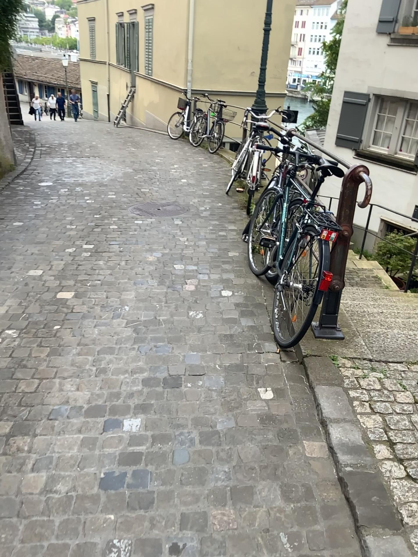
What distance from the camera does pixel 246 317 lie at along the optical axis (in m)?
2.94

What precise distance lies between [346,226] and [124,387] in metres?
1.41

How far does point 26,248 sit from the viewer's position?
4070 mm

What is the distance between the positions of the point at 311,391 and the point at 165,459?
788 mm

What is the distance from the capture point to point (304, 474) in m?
1.76

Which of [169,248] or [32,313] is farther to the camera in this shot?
[169,248]

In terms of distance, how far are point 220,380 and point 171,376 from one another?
9.6 inches

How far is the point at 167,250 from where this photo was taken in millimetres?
4109

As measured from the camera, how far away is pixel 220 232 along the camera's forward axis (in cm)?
465

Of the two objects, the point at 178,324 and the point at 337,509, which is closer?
the point at 337,509

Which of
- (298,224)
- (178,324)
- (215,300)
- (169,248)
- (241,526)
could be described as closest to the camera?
(241,526)

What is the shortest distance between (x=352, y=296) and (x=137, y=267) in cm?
183

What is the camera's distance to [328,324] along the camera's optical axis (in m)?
2.70

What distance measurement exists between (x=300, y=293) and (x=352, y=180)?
71cm

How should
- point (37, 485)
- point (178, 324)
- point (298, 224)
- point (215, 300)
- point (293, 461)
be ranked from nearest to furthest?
point (37, 485) → point (293, 461) → point (298, 224) → point (178, 324) → point (215, 300)

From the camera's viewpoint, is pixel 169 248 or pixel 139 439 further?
pixel 169 248

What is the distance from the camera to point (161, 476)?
1743 mm

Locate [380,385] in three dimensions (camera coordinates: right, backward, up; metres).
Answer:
(0.84, -2.23, -0.55)

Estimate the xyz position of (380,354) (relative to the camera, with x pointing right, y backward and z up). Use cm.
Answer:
(93, -249, -44)

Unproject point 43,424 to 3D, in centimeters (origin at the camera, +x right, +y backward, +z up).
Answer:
(-71, -199, -66)

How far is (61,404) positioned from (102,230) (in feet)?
8.81

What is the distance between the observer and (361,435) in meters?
1.91

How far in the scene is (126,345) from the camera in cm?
260
